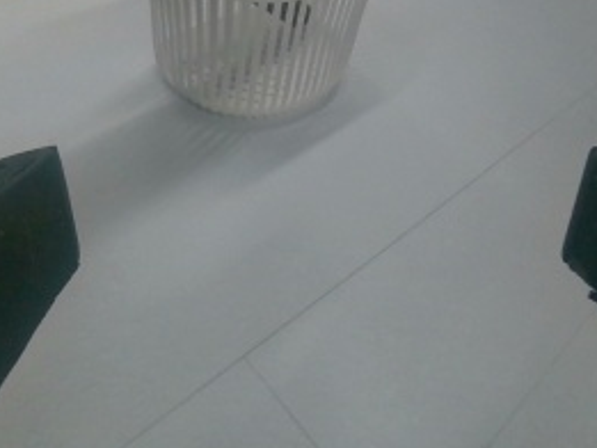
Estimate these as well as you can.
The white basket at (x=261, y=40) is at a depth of 24cm.
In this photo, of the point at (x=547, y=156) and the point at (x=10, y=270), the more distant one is the point at (x=547, y=156).
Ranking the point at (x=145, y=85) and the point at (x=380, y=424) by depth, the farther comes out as the point at (x=145, y=85).
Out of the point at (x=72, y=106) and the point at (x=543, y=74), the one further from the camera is the point at (x=543, y=74).
